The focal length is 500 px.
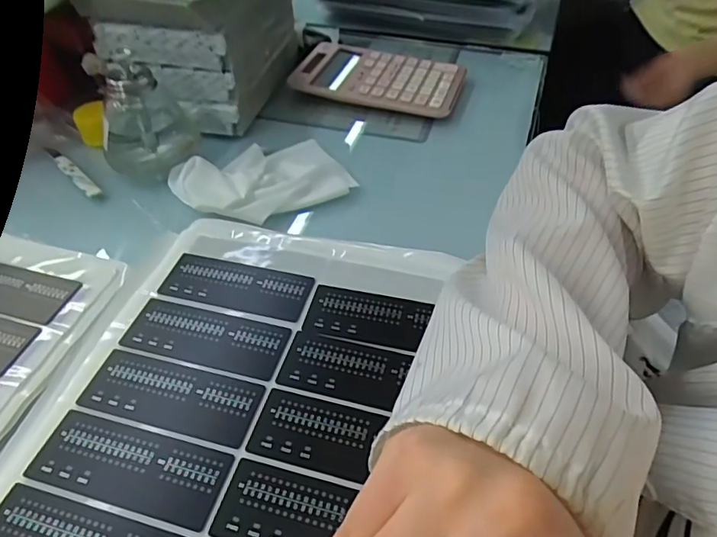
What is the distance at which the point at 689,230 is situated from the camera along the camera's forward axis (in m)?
0.266

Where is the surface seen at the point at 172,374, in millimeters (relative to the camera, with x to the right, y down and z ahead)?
(-102, 58, 276)

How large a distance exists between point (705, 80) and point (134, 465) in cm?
95.8

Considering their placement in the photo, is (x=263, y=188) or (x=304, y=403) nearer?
(x=304, y=403)

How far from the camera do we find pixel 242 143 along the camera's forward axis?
19.80 inches

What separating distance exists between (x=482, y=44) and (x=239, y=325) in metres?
0.520

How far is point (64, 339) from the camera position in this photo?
0.307 metres

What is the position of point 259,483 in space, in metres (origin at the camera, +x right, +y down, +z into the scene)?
(-0.046, 0.101, 0.235)

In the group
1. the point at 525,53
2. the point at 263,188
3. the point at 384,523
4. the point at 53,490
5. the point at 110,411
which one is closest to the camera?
the point at 384,523

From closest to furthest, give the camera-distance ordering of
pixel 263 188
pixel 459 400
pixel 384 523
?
pixel 384 523
pixel 459 400
pixel 263 188

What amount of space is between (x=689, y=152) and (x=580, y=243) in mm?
70

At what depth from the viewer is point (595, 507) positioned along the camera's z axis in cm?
16.3

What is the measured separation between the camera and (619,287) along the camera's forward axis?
254 mm

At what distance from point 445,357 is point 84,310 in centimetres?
23.2

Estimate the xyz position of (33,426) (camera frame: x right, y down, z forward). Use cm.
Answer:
(-16.8, 8.2, 25.9)

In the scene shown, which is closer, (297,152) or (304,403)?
(304,403)

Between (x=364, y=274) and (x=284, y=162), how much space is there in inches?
7.27

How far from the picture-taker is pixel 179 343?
0.952 ft

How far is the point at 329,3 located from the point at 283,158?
0.358m

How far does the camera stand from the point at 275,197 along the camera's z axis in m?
0.415

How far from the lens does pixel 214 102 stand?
47.8cm

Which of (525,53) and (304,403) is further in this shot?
(525,53)

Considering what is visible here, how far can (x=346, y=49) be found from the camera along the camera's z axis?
61.8 centimetres
